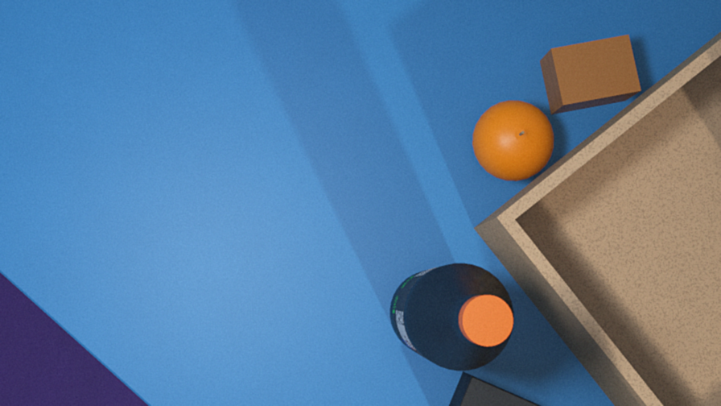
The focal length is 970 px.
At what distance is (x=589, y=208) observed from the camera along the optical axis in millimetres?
883

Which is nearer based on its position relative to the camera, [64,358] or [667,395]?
[667,395]

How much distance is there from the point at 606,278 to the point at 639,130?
140mm

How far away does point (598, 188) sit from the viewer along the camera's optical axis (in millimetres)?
885

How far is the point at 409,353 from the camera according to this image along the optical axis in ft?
2.847

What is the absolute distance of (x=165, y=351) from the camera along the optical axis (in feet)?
2.822

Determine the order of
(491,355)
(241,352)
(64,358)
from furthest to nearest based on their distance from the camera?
(64,358) → (241,352) → (491,355)

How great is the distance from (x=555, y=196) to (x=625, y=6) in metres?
0.193

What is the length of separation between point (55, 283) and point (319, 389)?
252mm

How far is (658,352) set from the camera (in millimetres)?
873

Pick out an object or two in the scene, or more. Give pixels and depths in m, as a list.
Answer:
- bottle (453, 316): 0.613 m
- block (590, 74): 0.852 m

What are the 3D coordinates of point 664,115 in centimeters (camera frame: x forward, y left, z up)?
(89.4, -28.0, 8.0)

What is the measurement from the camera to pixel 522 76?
0.896m

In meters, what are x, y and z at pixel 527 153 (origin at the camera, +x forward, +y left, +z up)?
(0.826, -0.142, 0.042)

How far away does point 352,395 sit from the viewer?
2.830ft

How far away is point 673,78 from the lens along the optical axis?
2.551 ft

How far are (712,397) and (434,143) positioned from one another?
0.338 m

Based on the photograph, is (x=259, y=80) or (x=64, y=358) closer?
(x=259, y=80)
